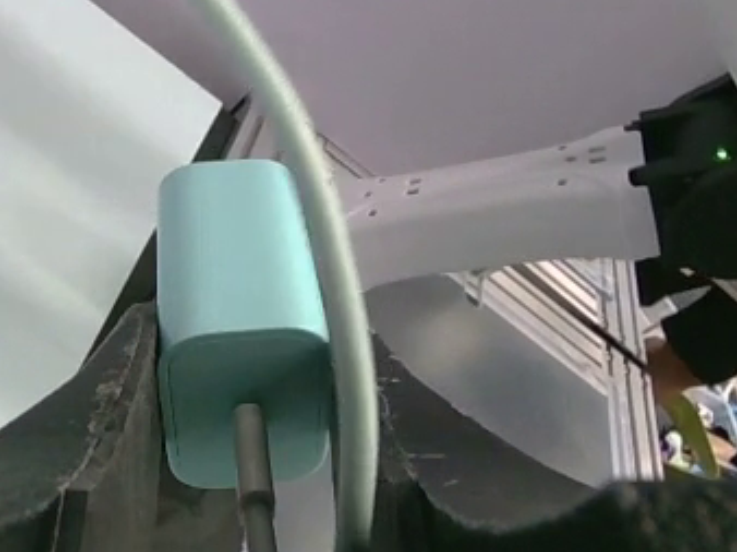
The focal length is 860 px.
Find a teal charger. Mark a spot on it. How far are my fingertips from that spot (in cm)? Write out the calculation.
Where the fingertips would meet: pixel (248, 319), depth: about 14.9 cm
Teal charger: pixel (243, 330), depth: about 12.7 cm
Forward = object depth - fingertip depth = 12.7 - 14.9 = -2.2 cm
Right of the fingertips: about 0.0 cm
Down from the fingertips: about -0.1 cm
Straight-line distance = sqrt(forward^2 + right^2 + down^2) = sqrt((-2.2)^2 + 0.0^2 + (-0.1)^2) = 2.2 cm
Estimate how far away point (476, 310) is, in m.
0.877
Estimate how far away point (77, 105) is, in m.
0.692
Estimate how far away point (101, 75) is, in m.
0.730
